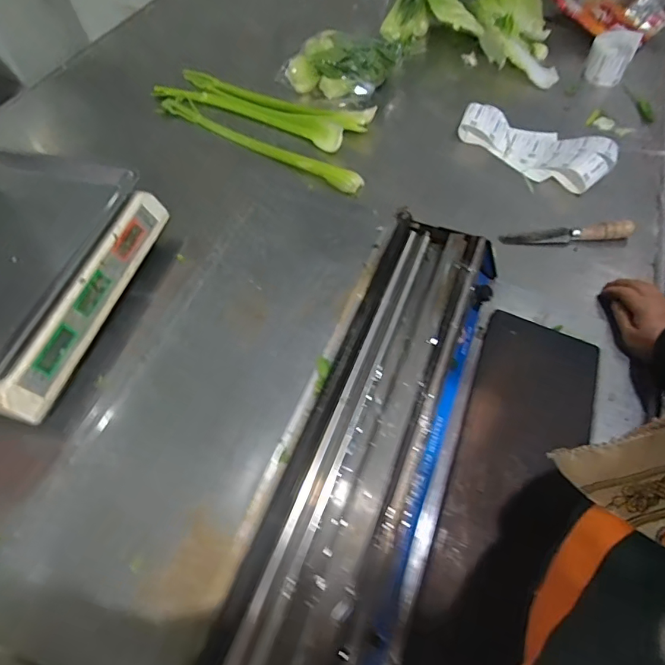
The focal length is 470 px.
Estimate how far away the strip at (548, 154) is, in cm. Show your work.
Opposite edges: (457, 130), (610, 172)
True size ≈ 29.0 cm
Size in pixels = √((610 - 457)² + (172 - 130)²) = 159 px
Distance = focal length × true size / size in pixels = 470 × 29.0 / 159 = 85.7 cm
